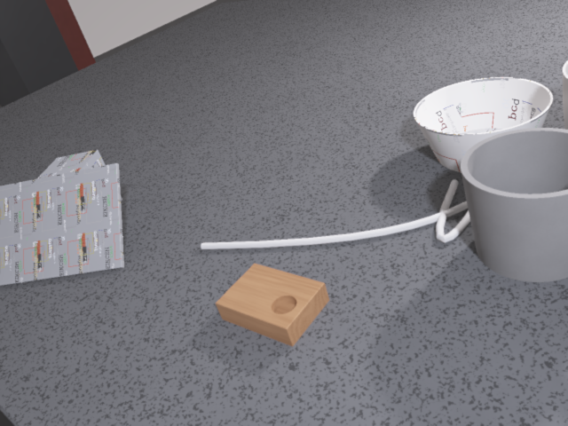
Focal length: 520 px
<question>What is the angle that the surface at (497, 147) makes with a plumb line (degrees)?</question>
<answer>around 4°</answer>
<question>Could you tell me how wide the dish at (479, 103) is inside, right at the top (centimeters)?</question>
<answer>around 11.5 cm</answer>
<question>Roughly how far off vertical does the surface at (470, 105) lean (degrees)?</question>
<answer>around 19°</answer>
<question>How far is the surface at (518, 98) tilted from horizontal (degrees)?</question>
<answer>around 71°</answer>
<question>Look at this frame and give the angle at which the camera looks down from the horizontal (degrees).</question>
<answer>around 32°</answer>
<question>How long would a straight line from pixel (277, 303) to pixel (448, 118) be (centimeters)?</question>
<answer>around 28.3 cm</answer>
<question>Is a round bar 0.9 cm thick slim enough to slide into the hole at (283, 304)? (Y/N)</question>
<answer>Y</answer>
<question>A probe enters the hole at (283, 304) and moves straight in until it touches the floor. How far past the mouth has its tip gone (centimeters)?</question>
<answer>around 0.8 cm</answer>
